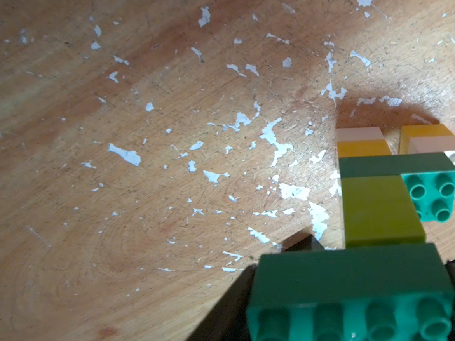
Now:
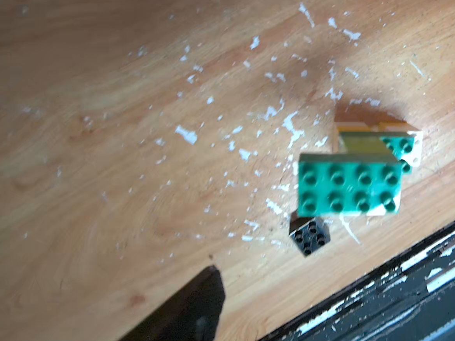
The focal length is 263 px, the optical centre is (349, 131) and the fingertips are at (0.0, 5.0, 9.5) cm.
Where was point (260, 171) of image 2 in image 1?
[235, 196]
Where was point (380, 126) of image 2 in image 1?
[402, 134]
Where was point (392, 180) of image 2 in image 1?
[435, 328]
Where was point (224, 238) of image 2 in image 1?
[200, 270]
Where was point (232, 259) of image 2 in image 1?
[214, 291]
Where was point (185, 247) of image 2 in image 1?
[154, 281]
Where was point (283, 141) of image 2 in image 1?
[264, 157]
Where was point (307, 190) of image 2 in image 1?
out of view
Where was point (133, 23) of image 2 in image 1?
out of view
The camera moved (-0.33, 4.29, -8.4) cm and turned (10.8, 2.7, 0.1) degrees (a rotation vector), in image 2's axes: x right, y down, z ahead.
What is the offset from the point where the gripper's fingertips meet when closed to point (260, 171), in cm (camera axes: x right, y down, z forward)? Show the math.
Match in image 1: (235, 196)
Lens distortion: small
Without the rotation = (235, 196) rotated by (-10.8, -2.7, -0.1) degrees = (212, 254)
Parallax in y = 254 - 171 = 83 px
Pixels from centre = 254 - 131 = 123 px
Depth = (focal length · move down - pixels from centre · move ahead) / parallax = (263 · 4.29 - 123 · (-8.4)) / 83 = (1128.27 - (-1033.2)) / 83 = 2161.47 / 83 = 26.0 cm
Right of the camera ≈ -8.9 cm
Down from the camera ≈ 3.7 cm
Offset = (right, down, depth) - fingertips = (-8.9, 3.7, 26.0) - (0.0, 5.0, 9.5) = (-8.9, -1.3, 16.5) cm
Is that point where the fingertips would close? no
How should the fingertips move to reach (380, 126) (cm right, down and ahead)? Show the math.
Match in image 1: (402, 134)
Lens distortion: small
Without the rotation = (402, 134) rotated by (-10.8, -2.7, -0.1) degrees = (390, 184)
Parallax in y = 184 - 126 = 58 px
Pixels from centre = 184 - 131 = 53 px
Depth = (focal length · move down - pixels from centre · move ahead) / parallax = (263 · 4.29 - 53 · (-8.4)) / 58 = (1128.27 - (-445.2)) / 58 = 1573.47 / 58 = 27.1 cm
Right of the camera = (x - centre x) · depth / focal length = (380 - 349) · 27.1 / 263 = 3.2 cm
Down from the camera = (y - centre y) · depth / focal length = (126 - 131) · 27.1 / 263 = -0.5 cm
Offset = (right, down, depth) - fingertips = (3.2, -0.5, 27.1) - (0.0, 5.0, 9.5) = (3.2, -5.5, 17.6) cm
Is that point where the fingertips would close? no
